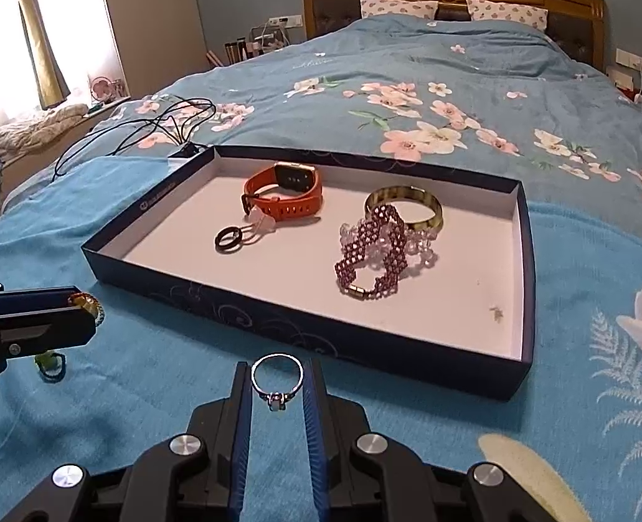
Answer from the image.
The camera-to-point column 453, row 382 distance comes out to 17.4 cm.
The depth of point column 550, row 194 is 45.4 cm.
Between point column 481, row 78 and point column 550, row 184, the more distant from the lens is point column 481, row 78.
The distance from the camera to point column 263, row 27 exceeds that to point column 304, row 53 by 85.8 cm.
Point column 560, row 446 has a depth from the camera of 14.3 cm.
